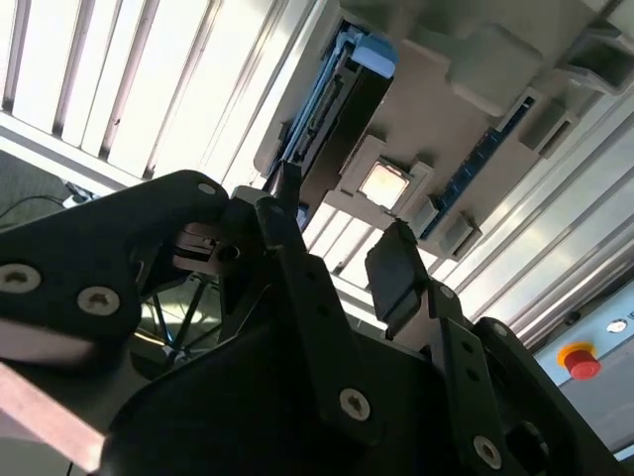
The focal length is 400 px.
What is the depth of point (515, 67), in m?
0.159
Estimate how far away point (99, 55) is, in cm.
30.0
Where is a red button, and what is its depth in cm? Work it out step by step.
Pixel: (581, 366)
Edge pixels: (571, 375), (591, 355)
Size in the image = √((591 - 571)² + (375 - 355)²) = 28 px
Physical size ≈ 2.8 cm
Distance = focal length × physical size / size in the image = 400 × 2.8 / 28 = 40.0 cm
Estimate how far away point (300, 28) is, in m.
0.286
